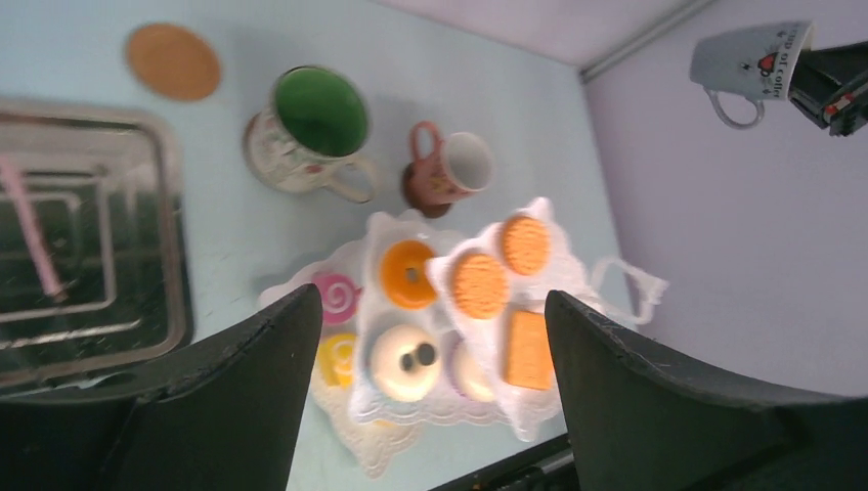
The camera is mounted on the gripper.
Operator: How wide is the pink mug seen at x=450, y=176, for grasping purposes? Report lengths in millimeters. Reply in plain English.
Robot: Measured across, the pink mug seen at x=450, y=176 comes to 111 millimetres.
